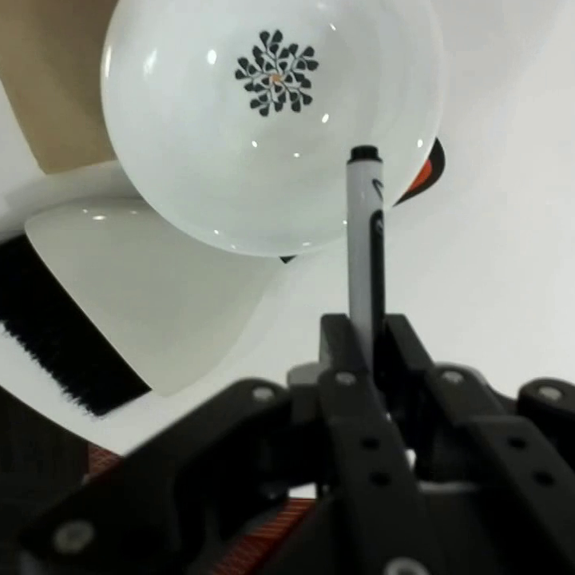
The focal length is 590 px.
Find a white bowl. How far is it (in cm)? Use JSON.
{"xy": [235, 136], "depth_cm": 29.2}
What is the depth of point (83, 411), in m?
0.43
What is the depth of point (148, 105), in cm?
25.2
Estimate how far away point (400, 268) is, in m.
0.36
